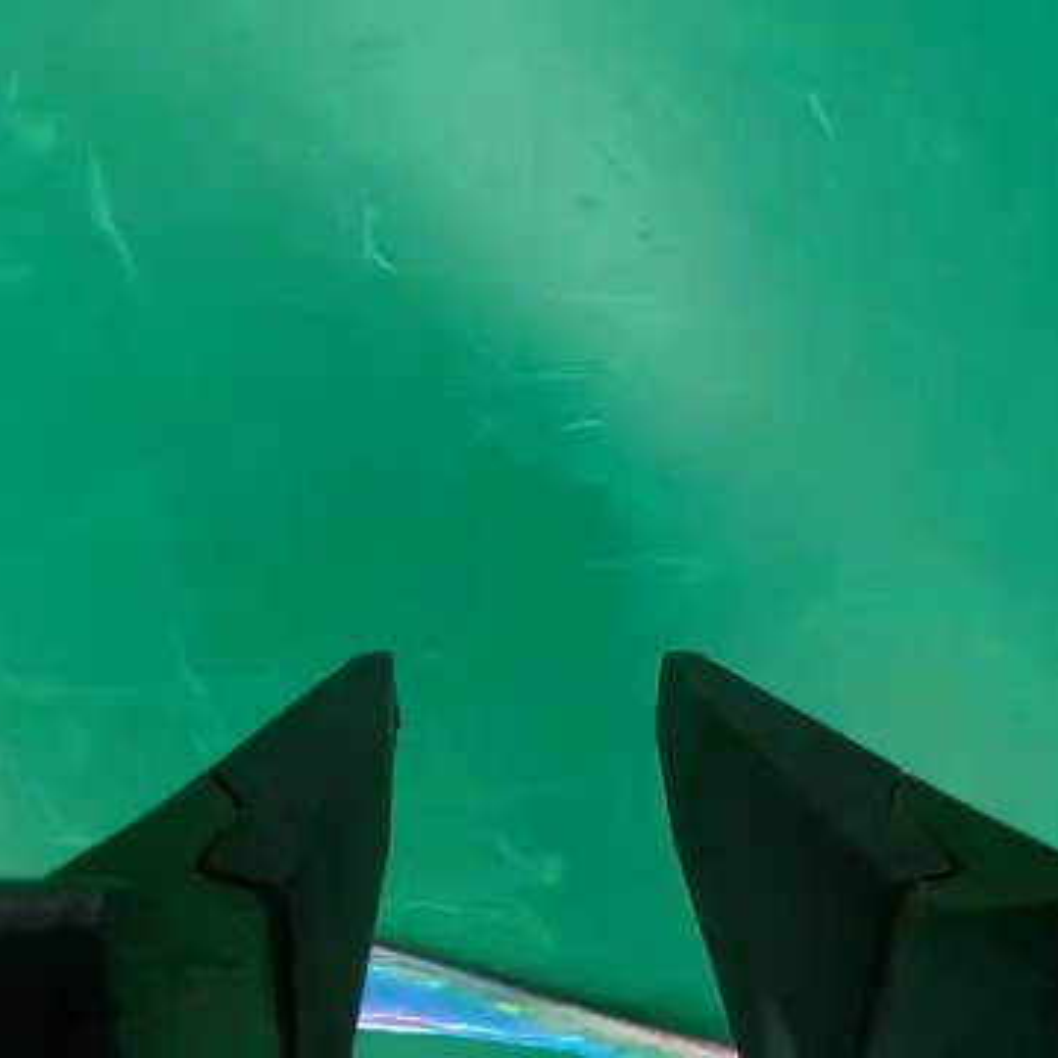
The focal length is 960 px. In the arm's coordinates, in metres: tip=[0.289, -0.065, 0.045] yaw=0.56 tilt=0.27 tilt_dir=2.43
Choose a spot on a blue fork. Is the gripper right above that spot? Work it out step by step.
Blue fork: at (465, 1012)
Going straight down, the gripper lands at: (518, 617)
Gap right in the image ≈ -0.007 m
Gap up in the image ≈ -0.072 m
Image right, in the arm's axes = (cos(yaw), sin(yaw)) = (cos(0.56), sin(0.56)) = (0.847, 0.531)
Image up, in the arm's axes = (-sin(yaw), cos(yaw)) = (-0.531, 0.847)
Move = gap right × image right + gap up × image up = -0.007 × (0.847, 0.531) + (-0.072) × (-0.531, 0.847) = (0.032, -0.065) m
Target = tip + move = (0.289, -0.065) + (0.032, -0.065) = (0.321, -0.130) m
Length of the move = √(0.032² + (-0.065)²) = 0.072 m
Lined up (within 0.02 m)? 0.072 ≥ 0.02, so no
